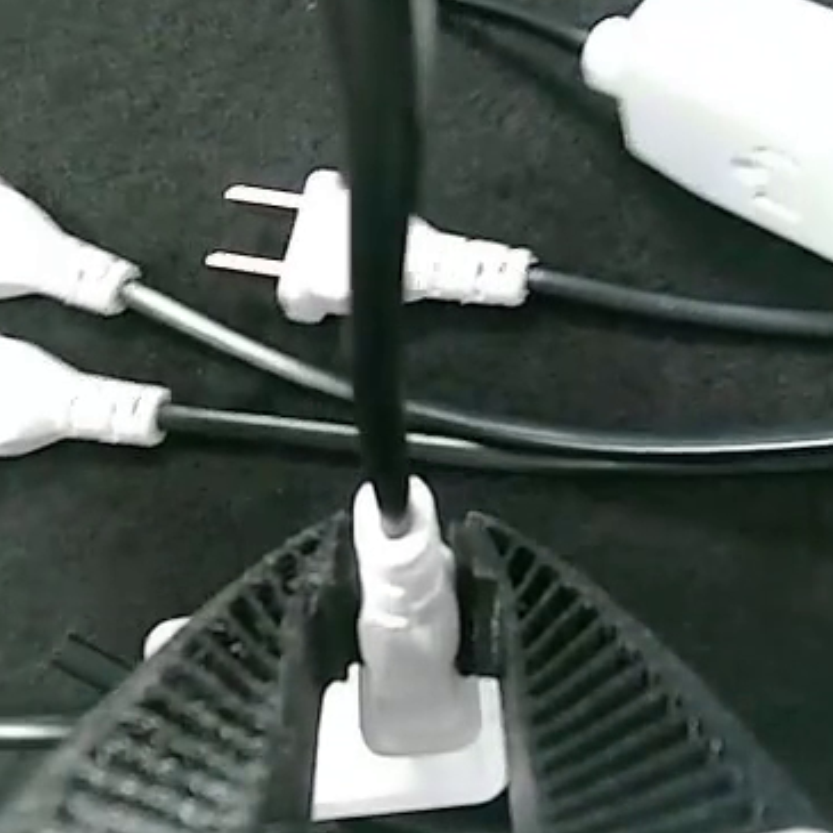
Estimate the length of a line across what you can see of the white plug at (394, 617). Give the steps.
Actual span: about 1.1 cm
Edge pixels: (358, 619), (456, 615)
Span in pixels = sqrt((456 - 358)^2 + (619 - 615)^2) = 98 px
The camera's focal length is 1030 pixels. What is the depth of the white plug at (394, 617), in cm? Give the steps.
Distance from the camera = focal length * actual span / span in pixels = 1030 * 1.1 / 98 = 11.6 cm
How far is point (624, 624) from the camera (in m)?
0.108
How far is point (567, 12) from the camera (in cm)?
18.1
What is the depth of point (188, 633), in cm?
10.5
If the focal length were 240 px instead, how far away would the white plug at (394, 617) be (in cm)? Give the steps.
Distance from the camera = focal length * actual span / span in pixels = 240 * 1.1 / 98 = 2.7 cm
